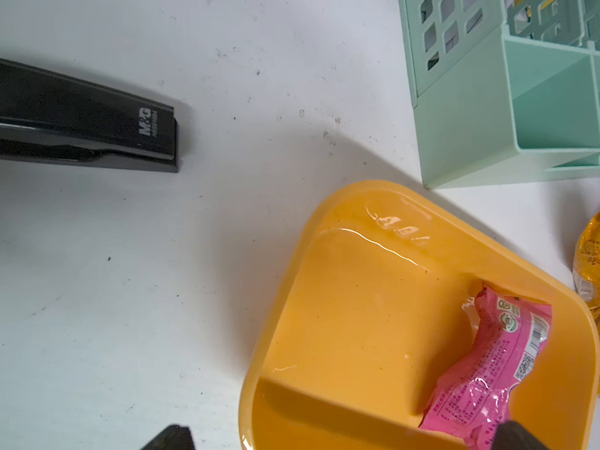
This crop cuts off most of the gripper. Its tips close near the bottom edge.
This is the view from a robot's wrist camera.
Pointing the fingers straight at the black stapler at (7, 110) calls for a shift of 14.5 centimeters to the left and 7.9 centimeters up.
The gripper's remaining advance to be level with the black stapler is 8.6 centimeters.
